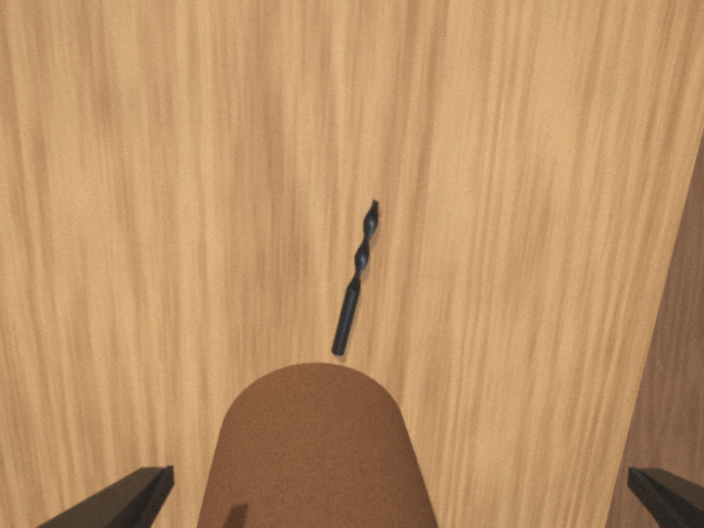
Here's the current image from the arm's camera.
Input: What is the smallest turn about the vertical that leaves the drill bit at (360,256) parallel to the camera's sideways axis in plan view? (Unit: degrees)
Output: 77 degrees.
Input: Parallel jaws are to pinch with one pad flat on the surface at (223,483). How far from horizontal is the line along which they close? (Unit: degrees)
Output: 1 degree.
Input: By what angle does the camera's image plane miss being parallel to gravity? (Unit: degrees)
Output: 70 degrees.
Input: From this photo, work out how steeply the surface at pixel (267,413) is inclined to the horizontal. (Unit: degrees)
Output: 89 degrees.
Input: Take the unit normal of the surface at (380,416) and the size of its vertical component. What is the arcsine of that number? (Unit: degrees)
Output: 1 degree.
